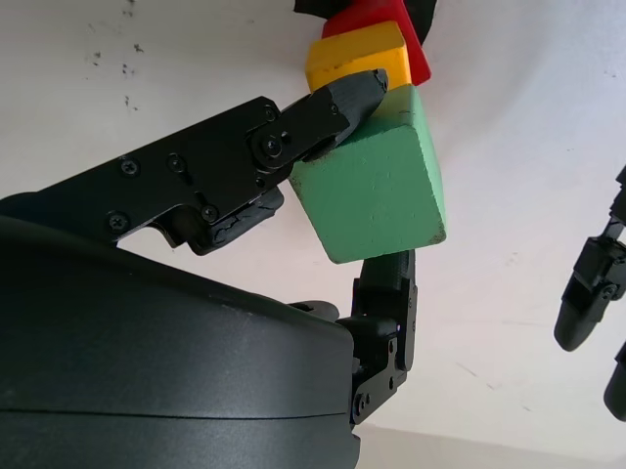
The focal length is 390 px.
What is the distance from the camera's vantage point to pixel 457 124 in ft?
0.937

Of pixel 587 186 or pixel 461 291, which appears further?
pixel 461 291

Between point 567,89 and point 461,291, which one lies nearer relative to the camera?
point 567,89

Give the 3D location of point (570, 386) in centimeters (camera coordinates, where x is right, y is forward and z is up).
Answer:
(33.9, 51.7, -20.5)

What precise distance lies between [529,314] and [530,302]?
20 millimetres

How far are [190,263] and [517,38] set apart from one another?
344 mm

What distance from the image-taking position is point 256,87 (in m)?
0.274

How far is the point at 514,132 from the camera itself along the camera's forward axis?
287 mm

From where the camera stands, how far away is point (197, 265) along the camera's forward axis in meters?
0.402

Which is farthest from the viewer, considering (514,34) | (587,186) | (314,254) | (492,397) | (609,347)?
(492,397)

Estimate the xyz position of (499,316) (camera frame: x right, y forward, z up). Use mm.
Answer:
(200, 430, -91)

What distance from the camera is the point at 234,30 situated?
250mm

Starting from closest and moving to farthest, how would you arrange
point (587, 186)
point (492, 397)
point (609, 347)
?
point (587, 186) < point (609, 347) < point (492, 397)

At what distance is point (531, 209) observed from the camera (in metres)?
0.332

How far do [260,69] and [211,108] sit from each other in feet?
0.162

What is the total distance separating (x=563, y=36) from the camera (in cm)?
24.2

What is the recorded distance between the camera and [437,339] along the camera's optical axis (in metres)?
0.467

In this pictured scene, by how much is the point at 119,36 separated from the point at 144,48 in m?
0.016

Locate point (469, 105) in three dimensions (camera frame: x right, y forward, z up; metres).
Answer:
(0.106, 0.275, 0.094)

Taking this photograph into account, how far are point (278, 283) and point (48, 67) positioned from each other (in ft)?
0.879

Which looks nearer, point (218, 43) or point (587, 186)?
point (218, 43)

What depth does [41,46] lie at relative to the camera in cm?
26.2

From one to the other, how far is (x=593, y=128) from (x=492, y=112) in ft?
0.251
